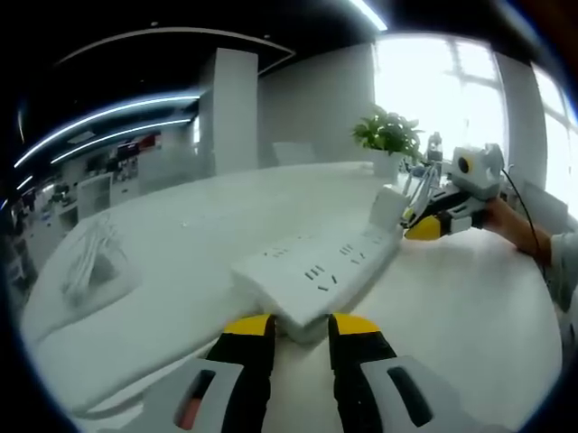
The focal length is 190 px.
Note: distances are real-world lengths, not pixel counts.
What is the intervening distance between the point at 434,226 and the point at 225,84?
2689mm

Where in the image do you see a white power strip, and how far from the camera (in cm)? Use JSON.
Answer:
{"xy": [317, 270], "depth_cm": 14.5}

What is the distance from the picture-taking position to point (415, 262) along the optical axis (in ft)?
0.638

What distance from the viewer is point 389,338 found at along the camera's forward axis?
0.358 ft

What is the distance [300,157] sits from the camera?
1390 mm

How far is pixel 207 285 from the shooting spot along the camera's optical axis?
16.6 cm

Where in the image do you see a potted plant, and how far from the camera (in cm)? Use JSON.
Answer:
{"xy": [388, 136], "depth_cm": 71.2}

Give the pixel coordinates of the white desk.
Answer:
[470,308]

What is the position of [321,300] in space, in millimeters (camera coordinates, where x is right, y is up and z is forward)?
(17, -48, 119)

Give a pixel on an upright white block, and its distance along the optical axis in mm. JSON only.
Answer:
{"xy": [386, 206], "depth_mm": 214}

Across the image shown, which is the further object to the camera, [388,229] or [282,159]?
[282,159]

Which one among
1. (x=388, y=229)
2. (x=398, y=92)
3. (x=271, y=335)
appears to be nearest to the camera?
(x=271, y=335)

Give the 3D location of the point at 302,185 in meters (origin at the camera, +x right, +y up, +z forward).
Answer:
(0.022, 0.135, 0.585)

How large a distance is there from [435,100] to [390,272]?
7.779ft

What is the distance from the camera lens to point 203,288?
0.162m

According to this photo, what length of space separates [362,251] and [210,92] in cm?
266.3

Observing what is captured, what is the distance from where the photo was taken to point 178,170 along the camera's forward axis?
822 mm

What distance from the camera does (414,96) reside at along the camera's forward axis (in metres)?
1.465

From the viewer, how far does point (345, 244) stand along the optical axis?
0.181 m

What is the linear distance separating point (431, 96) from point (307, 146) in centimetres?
164.3

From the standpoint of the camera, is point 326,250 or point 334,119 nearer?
point 326,250
